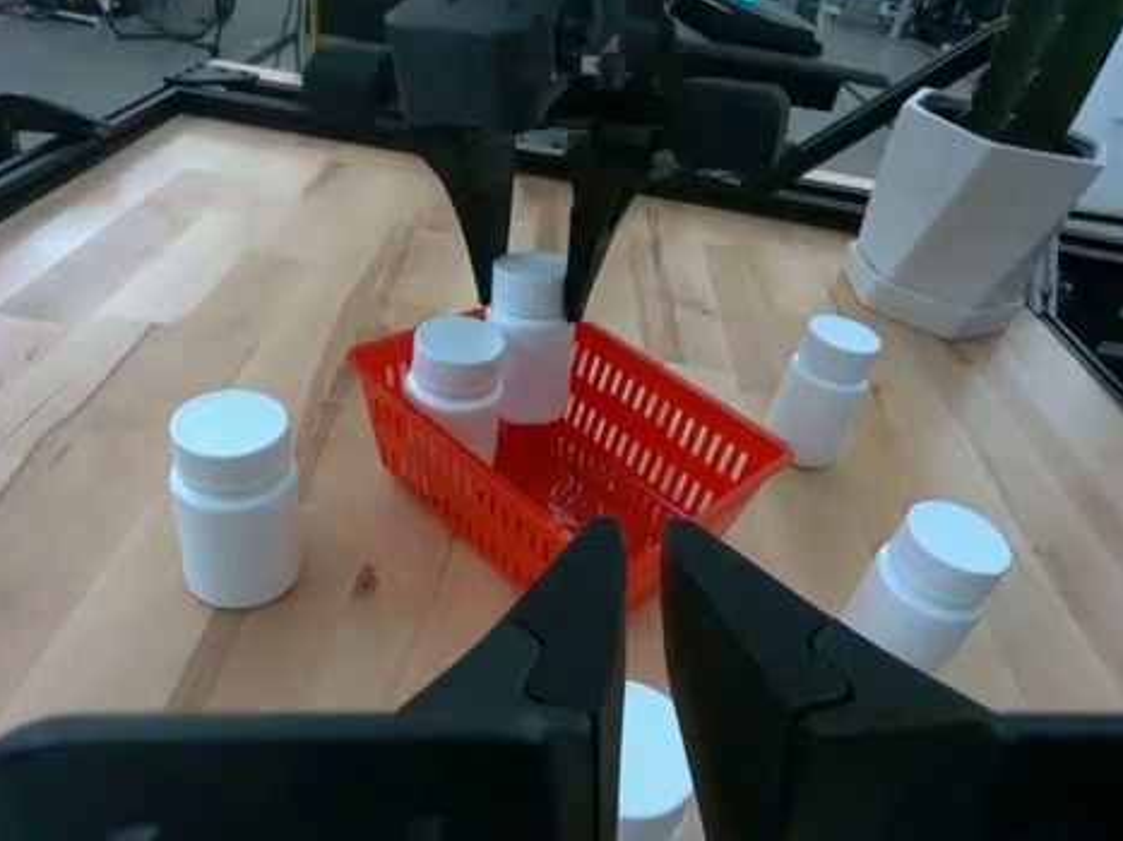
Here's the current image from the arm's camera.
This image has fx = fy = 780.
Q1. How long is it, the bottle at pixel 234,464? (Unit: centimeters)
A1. 7.6 cm

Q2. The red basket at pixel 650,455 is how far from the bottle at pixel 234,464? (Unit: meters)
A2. 0.181 m

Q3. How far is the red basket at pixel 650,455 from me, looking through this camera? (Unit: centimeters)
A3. 35.3 cm

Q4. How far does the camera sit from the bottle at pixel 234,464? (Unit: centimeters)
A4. 23.7 cm

